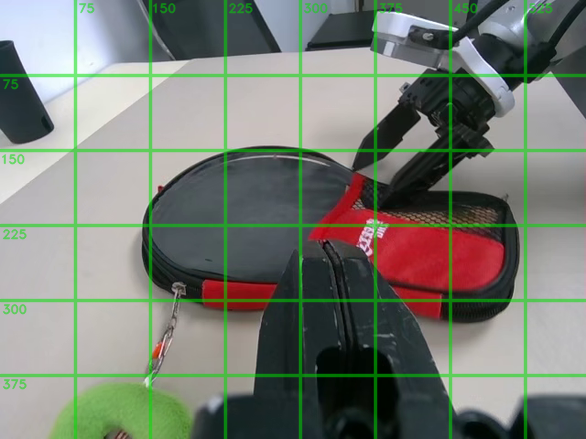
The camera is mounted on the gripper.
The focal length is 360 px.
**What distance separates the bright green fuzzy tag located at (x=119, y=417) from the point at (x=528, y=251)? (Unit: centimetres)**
~26.9 cm.

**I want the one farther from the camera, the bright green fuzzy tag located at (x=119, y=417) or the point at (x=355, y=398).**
The bright green fuzzy tag located at (x=119, y=417).

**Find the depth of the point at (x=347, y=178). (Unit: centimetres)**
~31.4 cm.

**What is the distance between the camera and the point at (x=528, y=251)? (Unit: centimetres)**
~24.4 cm.

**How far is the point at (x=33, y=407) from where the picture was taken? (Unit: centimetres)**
~21.6 cm.

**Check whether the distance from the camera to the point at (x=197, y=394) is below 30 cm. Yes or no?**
Yes.

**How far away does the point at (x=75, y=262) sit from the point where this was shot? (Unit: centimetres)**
~31.6 cm.

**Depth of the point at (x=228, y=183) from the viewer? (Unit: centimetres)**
~33.5 cm.

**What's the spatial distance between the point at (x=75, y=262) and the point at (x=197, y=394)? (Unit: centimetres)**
~18.9 cm.

